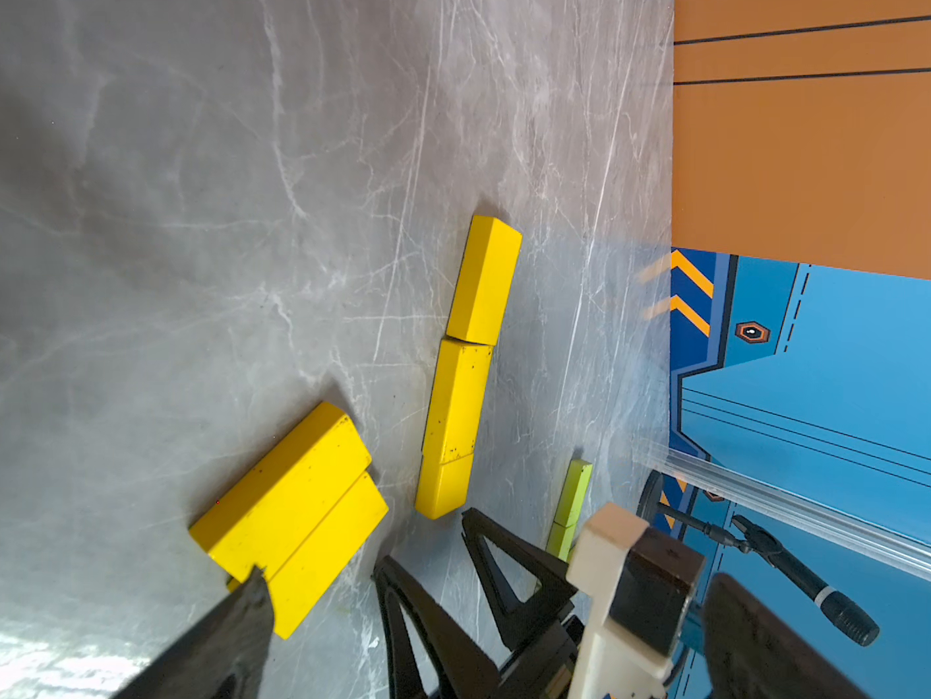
Compute the x-y correction (gripper frame, no approach) needed to point the gripper at the yellow brick @ (490, 257). (in mm)
left by 1 mm and up by 25 mm
Can you confirm the small block @ (446, 477) lies to the right of the end effector? (yes/no)
no
Tell me how much farther the gripper must advance to line up with the yellow brick @ (490, 257). (in mm)
159 mm
Tell me whether the jaws would still fall short of the small block @ (446, 477) once pushed 230 mm along their axis. (yes/no)
no
